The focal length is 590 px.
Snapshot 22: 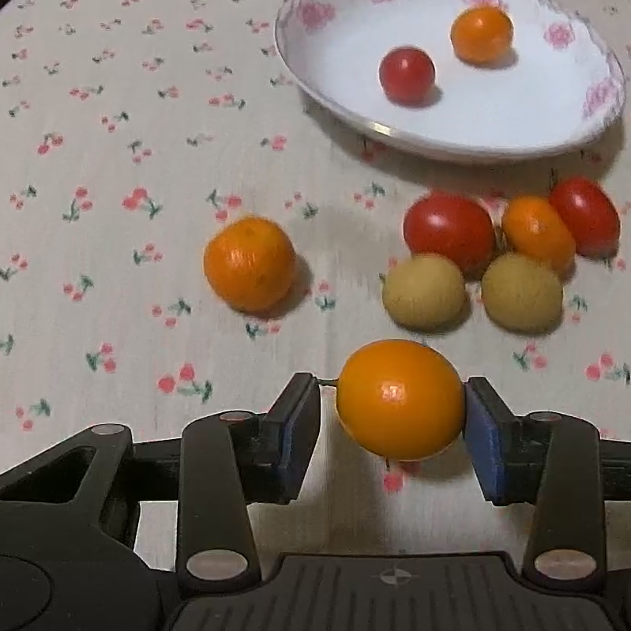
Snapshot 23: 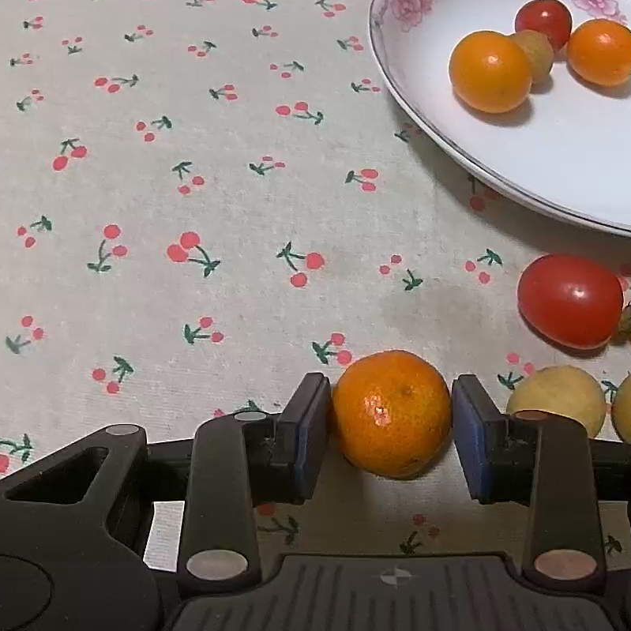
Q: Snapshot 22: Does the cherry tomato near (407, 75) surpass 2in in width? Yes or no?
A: no
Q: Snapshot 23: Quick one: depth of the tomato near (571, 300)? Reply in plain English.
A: It's about 7.2in away.
